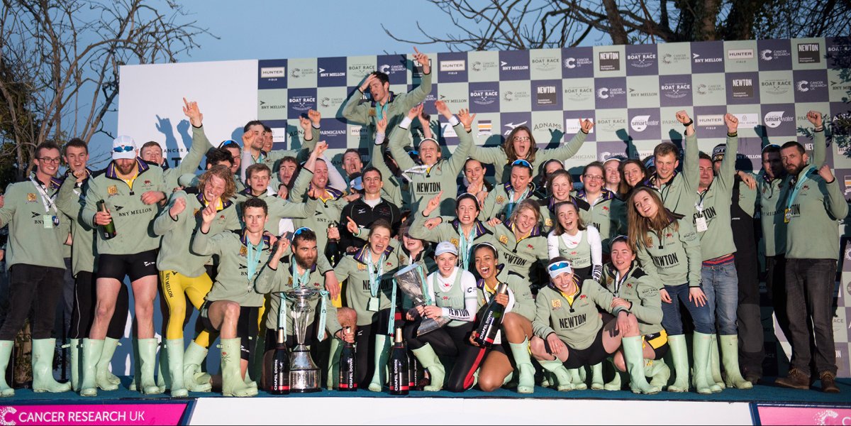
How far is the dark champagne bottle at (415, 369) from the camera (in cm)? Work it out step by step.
Endpoints: (411, 352), (412, 390)
Real size ≈ 27.8 cm
Size in pixels = √((412 − 411)² + (390 − 352)²) = 38 px
Focal length ≈ 780 px
Depth = focal length × real size / size in pixels = 780 × 27.8 / 38 = 570.6 cm
